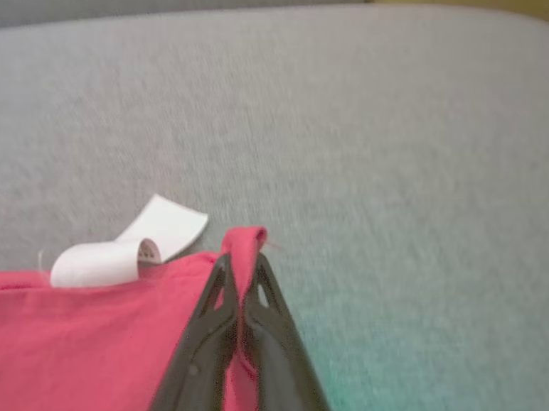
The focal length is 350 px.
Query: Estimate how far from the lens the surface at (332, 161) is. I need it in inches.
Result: 7 in.
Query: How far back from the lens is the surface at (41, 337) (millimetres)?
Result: 100 mm.
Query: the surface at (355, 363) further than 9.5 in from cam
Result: No.
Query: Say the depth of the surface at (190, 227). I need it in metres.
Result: 0.14 m.
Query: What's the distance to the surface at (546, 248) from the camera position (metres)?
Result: 0.16 m.
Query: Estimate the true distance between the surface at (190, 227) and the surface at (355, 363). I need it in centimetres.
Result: 8 cm.
